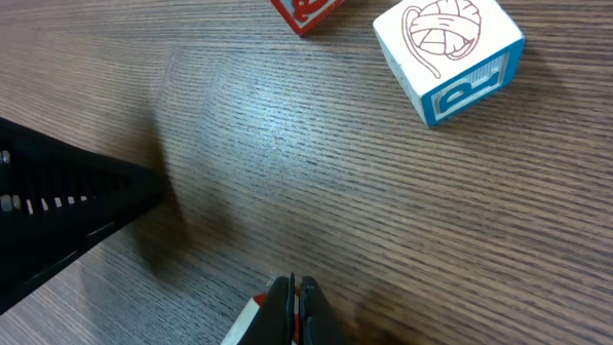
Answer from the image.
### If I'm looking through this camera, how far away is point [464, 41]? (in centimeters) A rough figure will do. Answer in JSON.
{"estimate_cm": 9}

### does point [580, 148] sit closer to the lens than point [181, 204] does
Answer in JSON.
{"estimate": true}

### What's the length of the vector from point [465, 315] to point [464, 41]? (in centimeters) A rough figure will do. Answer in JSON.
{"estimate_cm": 8}

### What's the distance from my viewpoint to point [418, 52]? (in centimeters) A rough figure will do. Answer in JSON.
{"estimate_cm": 9}

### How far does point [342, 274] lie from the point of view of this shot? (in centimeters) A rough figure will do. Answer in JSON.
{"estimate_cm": 12}

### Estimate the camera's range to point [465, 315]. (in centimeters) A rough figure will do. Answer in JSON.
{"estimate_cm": 10}

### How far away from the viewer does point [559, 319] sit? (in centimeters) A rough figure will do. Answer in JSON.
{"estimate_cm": 10}

